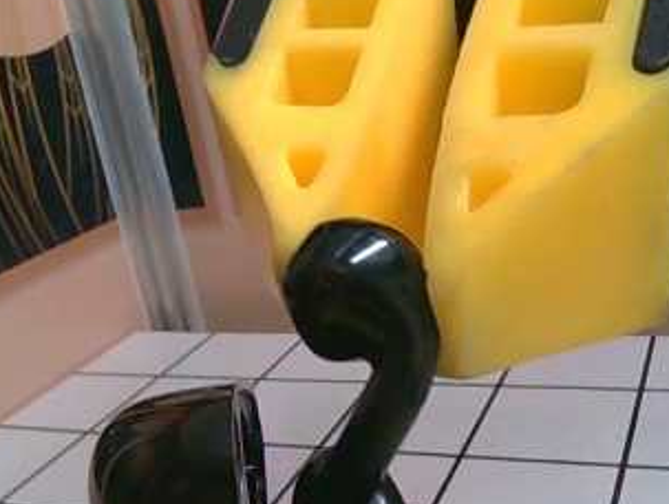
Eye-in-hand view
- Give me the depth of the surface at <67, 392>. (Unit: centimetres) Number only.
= 75.7
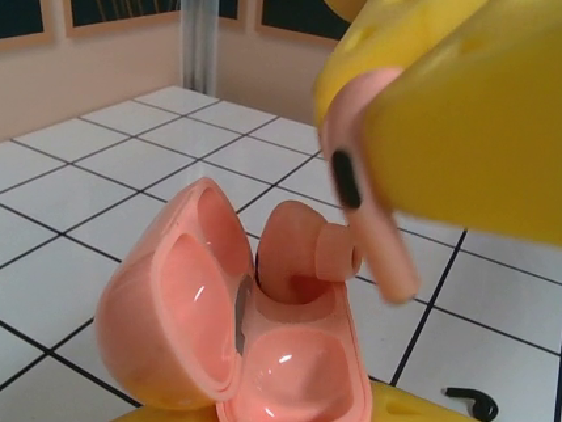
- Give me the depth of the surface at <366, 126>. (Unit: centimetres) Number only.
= 6.5
